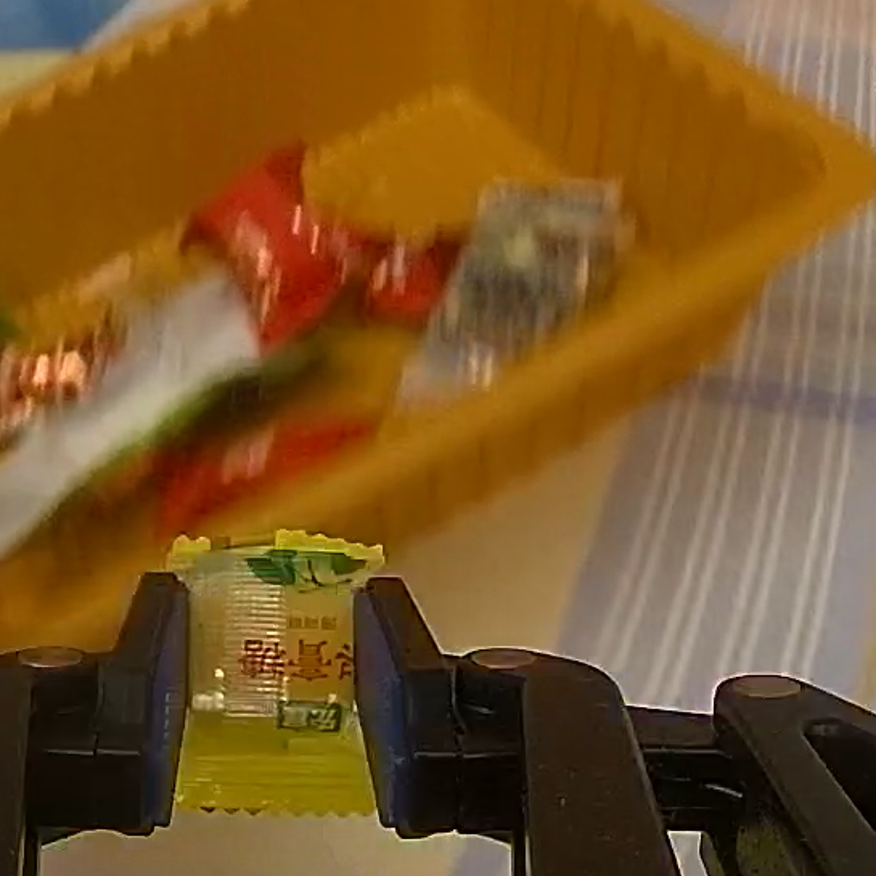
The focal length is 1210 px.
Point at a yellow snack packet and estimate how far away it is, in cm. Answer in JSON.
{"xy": [269, 696], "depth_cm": 12.8}
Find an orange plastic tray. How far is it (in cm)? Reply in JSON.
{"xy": [438, 50], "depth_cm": 41.7}
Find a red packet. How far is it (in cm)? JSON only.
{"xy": [206, 479], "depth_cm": 29.9}
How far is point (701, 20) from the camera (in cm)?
43.6
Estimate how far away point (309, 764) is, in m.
0.128
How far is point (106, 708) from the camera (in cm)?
9.5
